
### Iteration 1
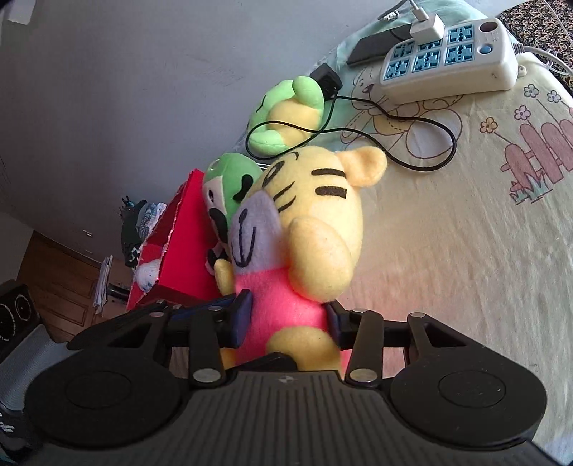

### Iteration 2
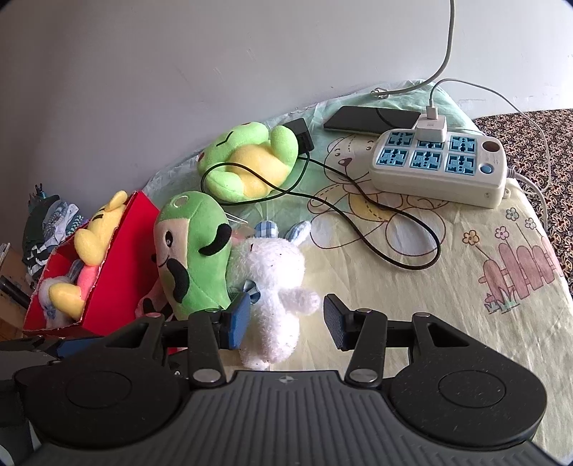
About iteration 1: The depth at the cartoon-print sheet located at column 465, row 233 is 16 cm.
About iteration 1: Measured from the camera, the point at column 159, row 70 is 55 cm away.
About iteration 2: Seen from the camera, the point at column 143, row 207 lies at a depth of 30 cm.
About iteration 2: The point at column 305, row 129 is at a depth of 41 cm.
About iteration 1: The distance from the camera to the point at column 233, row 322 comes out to 10 cm.
